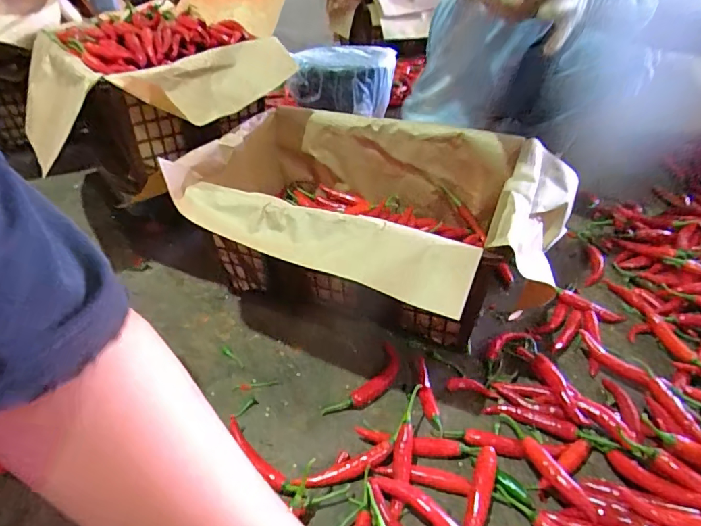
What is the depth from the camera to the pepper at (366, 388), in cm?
61.1
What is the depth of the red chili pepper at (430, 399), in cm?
59.6
